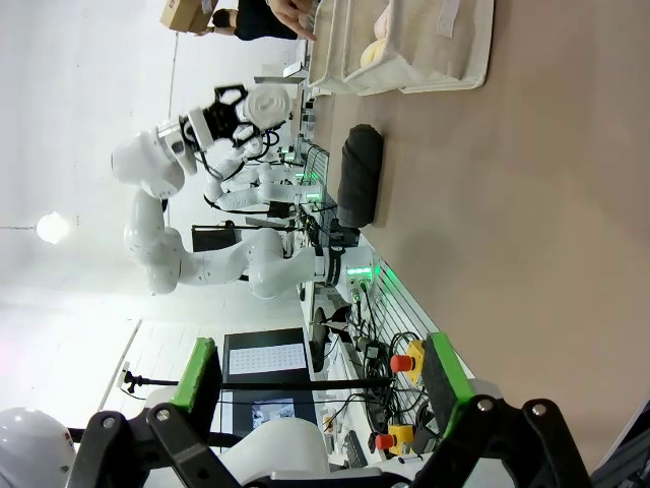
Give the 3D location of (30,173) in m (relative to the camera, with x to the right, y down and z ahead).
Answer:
(-4.258, -1.119, 4.030)

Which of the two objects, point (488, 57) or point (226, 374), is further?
point (226, 374)

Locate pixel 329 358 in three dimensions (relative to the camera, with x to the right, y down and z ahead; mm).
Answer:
(18, 502, 1680)

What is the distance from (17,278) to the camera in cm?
403.1

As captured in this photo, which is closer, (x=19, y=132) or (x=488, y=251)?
(x=488, y=251)

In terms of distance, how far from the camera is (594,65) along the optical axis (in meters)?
0.217

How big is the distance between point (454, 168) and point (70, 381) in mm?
3730

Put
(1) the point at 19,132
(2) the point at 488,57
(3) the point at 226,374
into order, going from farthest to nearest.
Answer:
(1) the point at 19,132 → (3) the point at 226,374 → (2) the point at 488,57

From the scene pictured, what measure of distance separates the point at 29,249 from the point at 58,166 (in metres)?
1.401

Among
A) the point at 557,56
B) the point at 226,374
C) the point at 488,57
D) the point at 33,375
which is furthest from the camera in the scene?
the point at 33,375

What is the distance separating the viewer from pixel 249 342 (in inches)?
60.14

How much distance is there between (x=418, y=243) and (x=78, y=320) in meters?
4.386

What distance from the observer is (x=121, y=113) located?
13.682 ft

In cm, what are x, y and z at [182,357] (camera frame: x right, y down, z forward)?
(-146.8, 108.8, 348.0)

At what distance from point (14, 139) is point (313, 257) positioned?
17.949ft

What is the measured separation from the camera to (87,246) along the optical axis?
180.97 inches

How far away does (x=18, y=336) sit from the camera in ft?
10.046

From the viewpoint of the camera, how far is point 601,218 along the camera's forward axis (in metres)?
0.229

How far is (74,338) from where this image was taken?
3.330 metres

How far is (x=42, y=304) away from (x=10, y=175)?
6.874 feet

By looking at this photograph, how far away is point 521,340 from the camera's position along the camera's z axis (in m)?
0.318

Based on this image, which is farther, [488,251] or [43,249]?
[43,249]

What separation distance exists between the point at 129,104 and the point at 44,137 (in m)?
1.424
